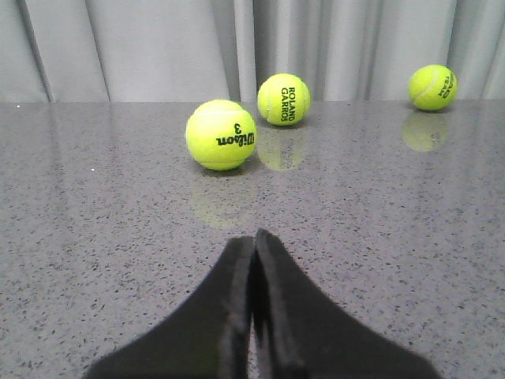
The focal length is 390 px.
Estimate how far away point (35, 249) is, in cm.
26.7
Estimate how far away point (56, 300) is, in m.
0.221
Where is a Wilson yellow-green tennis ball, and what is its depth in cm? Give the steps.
Location: (219, 128)
Opposite edges: (185, 135), (256, 135)
Size in the image = 256 - 185 = 71 px
Physical size ~ 6.6 cm
Depth = focal length * physical size / size in the image = 390 * 6.6 / 71 = 36.3 cm
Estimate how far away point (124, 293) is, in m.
0.225
